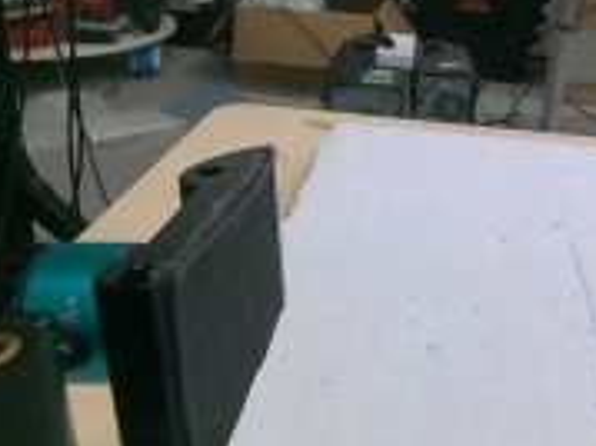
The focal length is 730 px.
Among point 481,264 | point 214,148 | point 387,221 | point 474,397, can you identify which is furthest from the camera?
point 214,148

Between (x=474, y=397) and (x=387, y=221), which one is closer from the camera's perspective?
(x=474, y=397)

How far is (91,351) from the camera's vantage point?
0.274ft

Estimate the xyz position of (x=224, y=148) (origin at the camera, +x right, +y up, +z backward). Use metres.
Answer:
(-0.044, 0.047, -0.468)

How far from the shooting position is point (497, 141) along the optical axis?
0.466m

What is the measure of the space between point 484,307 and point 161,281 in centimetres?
23.5

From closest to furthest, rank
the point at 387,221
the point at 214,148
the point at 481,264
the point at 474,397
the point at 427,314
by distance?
1. the point at 474,397
2. the point at 427,314
3. the point at 481,264
4. the point at 387,221
5. the point at 214,148

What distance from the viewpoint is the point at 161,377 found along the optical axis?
0.256ft

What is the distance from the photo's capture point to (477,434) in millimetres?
228

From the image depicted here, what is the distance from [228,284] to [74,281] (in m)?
0.017

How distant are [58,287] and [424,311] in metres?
0.220

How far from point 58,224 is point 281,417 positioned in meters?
1.043

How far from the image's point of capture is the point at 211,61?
9.786 feet

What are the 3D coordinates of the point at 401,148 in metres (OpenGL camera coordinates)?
(0.066, 0.047, -0.455)

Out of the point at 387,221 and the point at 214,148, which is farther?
the point at 214,148

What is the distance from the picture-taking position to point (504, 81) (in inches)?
93.33

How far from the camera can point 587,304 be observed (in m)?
0.291

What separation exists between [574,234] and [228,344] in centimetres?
29.3

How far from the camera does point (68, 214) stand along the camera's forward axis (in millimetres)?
1239

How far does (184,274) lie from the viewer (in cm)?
7.9

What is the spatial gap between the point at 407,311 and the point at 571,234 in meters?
0.110

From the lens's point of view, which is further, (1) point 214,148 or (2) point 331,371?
(1) point 214,148

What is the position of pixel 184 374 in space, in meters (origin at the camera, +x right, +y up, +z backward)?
(-0.011, -0.015, -0.079)
